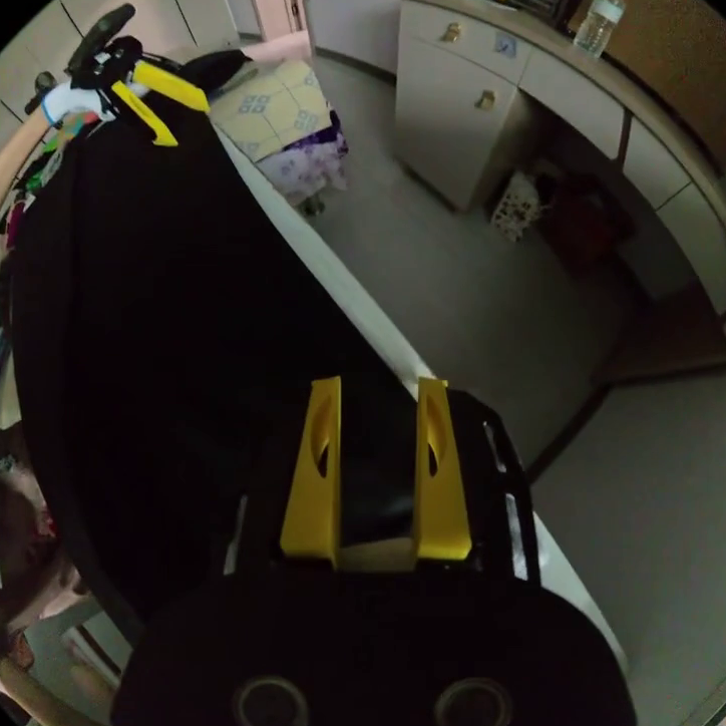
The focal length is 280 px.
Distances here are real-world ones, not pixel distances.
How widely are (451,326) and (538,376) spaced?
0.425 m

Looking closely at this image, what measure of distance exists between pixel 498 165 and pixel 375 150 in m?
0.668

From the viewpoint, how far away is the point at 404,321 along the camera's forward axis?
3.590 feet

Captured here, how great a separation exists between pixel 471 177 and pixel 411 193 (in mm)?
350

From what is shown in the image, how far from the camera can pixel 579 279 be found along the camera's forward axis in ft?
3.447

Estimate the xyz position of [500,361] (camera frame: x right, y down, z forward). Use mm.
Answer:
(549, -11, 1044)

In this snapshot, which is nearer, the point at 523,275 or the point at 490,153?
the point at 490,153

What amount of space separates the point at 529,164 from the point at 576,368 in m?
0.910

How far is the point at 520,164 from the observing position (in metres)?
0.896

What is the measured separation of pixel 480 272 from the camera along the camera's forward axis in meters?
1.092

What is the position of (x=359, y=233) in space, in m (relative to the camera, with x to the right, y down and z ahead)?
(-0.021, -0.559, 1.154)

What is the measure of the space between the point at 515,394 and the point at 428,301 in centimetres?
51.5

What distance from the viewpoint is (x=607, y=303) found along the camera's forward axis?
1023 millimetres

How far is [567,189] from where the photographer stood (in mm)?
893

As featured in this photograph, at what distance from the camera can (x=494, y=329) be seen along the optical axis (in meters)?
1.061

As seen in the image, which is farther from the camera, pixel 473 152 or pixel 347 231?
pixel 347 231

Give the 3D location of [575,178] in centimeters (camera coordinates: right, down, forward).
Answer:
(92.2, -84.5, 88.5)

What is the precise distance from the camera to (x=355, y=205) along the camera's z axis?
1173mm

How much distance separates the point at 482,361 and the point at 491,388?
11.3 centimetres

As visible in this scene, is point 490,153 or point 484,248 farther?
point 484,248

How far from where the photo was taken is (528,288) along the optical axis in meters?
1.065
